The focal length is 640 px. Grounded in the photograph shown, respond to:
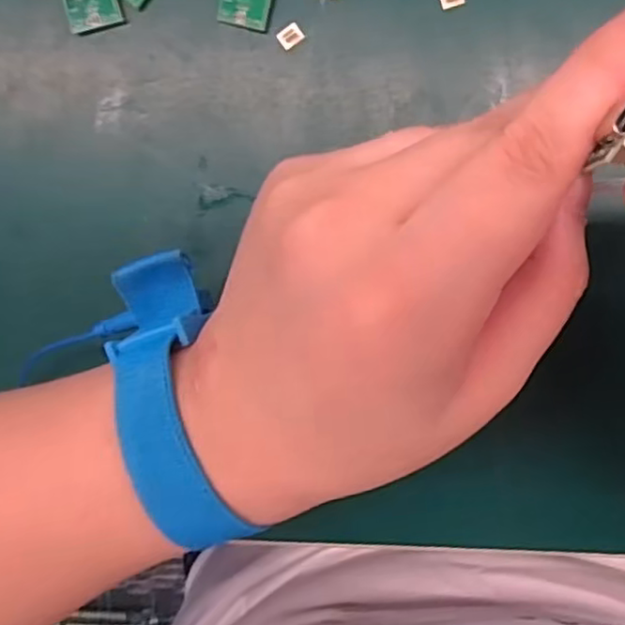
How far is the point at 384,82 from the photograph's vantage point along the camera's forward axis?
0.693 ft

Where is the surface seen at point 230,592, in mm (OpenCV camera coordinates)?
(-33, 130, 335)

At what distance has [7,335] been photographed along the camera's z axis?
246 millimetres

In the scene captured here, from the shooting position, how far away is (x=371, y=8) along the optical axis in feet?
0.68

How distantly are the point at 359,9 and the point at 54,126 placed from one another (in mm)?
113

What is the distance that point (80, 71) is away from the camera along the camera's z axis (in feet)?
0.75

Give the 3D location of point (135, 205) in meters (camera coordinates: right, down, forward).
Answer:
(-0.057, -0.039, 0.234)

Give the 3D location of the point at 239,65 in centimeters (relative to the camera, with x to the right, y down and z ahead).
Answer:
(-2.2, -8.6, 21.8)

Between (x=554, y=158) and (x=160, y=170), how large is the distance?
0.516ft

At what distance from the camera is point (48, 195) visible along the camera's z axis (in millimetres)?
240

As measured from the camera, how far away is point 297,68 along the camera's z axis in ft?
0.71

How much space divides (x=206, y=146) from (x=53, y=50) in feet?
0.20

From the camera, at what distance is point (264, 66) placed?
21.7 centimetres

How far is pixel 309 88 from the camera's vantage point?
216 mm

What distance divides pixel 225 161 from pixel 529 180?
0.459 feet

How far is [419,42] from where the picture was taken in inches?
8.15

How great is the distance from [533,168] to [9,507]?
19.1 cm
